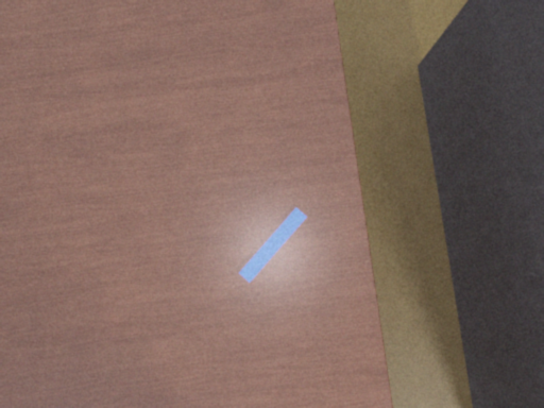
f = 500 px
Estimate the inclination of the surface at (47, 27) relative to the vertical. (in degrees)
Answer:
90
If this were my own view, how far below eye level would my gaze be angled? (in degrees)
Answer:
84
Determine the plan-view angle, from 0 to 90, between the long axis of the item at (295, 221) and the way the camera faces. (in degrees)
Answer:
40
